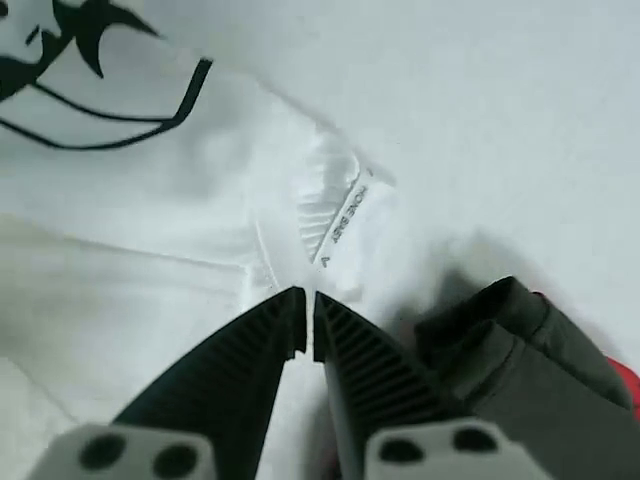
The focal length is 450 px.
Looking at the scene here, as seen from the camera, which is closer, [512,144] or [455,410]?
[455,410]

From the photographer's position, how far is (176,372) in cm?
9.6

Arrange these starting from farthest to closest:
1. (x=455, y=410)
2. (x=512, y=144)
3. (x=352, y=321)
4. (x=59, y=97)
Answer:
1. (x=512, y=144)
2. (x=59, y=97)
3. (x=352, y=321)
4. (x=455, y=410)

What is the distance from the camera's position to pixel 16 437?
0.212 m

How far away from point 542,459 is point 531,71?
0.589ft

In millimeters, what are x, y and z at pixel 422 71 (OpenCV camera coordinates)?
(43, -79, 210)

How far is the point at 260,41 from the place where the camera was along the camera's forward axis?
0.647 ft

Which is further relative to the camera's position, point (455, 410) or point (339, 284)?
point (339, 284)

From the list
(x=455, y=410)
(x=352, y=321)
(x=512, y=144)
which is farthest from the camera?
(x=512, y=144)

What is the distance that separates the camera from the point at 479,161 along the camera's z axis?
222 mm

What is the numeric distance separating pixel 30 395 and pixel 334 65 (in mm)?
206

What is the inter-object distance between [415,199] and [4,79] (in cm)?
18.5

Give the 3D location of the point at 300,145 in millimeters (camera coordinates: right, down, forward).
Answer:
(-14, -44, 207)

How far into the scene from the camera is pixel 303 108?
0.672ft

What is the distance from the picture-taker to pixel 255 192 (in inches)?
8.19

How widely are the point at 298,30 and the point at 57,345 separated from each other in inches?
7.04

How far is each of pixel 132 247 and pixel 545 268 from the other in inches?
8.10

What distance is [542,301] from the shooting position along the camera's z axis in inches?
8.23

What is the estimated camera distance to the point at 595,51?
0.727ft

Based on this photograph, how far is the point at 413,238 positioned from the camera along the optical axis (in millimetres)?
224

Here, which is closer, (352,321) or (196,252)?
(352,321)

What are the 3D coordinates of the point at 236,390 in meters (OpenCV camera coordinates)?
(-0.019, 0.030, 0.091)

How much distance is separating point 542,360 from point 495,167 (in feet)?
0.305
